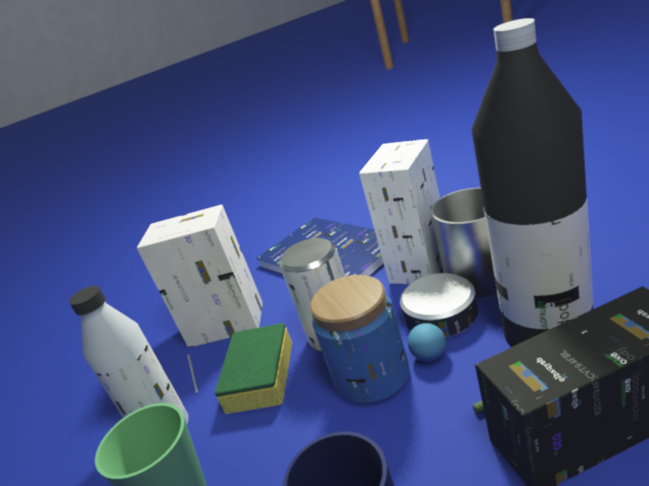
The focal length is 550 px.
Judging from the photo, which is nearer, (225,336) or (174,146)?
(225,336)

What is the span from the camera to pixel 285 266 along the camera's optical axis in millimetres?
592

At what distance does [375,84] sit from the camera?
166.8 centimetres

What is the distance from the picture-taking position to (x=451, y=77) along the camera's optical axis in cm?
150.0

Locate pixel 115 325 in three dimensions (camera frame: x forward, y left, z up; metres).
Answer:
(0.529, 0.202, -0.080)

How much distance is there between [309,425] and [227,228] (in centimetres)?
27.3

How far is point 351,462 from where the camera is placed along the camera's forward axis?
1.439ft

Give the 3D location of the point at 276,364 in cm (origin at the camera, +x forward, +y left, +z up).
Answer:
(59.4, 5.3, -13.2)

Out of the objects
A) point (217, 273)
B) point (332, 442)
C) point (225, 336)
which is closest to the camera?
point (332, 442)

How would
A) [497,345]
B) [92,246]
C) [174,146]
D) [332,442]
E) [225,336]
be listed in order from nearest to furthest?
[332,442] → [497,345] → [225,336] → [92,246] → [174,146]

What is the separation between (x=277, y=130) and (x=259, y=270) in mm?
759

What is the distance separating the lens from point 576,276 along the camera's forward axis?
0.49m

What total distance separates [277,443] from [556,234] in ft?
1.08

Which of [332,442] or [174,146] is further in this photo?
[174,146]

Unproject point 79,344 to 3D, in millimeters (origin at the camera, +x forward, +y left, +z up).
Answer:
(816, 367, -152)

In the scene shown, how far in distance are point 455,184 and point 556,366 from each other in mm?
554

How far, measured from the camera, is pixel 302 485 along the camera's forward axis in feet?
1.39

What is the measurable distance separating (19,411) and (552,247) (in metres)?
0.68

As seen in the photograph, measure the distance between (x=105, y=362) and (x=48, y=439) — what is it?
0.20 m

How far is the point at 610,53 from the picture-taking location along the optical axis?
4.249 ft

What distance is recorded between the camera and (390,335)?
524mm

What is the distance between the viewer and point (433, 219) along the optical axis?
635 mm

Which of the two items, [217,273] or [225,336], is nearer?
[217,273]
